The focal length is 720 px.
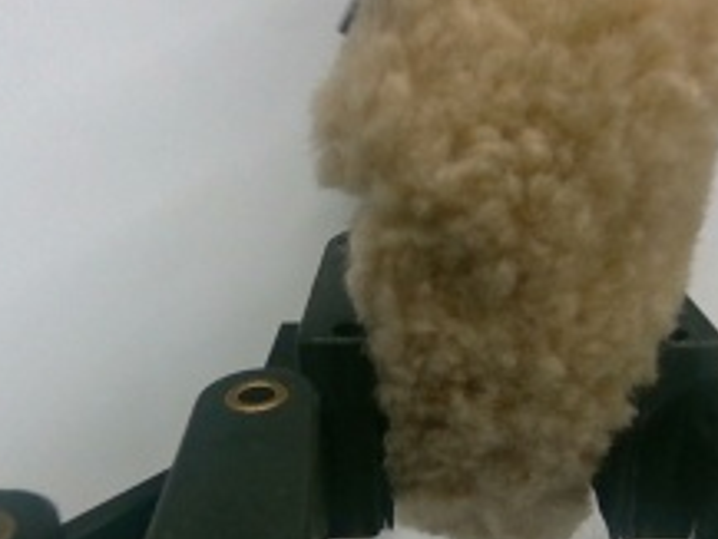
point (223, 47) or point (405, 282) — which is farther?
point (223, 47)

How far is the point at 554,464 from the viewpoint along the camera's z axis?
0.083 metres

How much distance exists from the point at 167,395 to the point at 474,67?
13.9 cm

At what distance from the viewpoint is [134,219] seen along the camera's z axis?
0.708 ft

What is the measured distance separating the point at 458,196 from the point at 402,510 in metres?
0.043

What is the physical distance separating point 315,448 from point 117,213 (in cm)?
16.3

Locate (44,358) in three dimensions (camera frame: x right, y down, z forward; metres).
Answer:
(-0.078, 0.023, 0.188)

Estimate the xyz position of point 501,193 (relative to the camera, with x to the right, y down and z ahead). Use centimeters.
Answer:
(1.4, -0.7, 7.0)

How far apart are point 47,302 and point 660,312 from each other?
167 mm

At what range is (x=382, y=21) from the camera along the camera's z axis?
0.237 ft

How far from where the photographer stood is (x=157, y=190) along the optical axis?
22.3cm

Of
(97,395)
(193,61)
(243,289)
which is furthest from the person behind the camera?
(193,61)

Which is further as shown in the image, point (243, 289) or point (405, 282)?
point (243, 289)

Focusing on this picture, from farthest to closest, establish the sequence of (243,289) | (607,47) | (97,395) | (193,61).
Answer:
(193,61) > (243,289) > (97,395) > (607,47)

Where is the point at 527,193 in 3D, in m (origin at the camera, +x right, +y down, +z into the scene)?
(0.017, -0.008, 0.070)

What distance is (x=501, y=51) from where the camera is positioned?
0.227 ft

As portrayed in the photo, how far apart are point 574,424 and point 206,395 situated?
42 mm

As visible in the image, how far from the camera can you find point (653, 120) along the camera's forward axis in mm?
68

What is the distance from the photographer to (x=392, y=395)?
0.273ft

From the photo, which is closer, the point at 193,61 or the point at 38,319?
the point at 38,319

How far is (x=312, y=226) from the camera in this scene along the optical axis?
0.219m

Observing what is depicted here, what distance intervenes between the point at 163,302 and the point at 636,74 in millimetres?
157

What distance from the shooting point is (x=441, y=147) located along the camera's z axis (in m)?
0.071
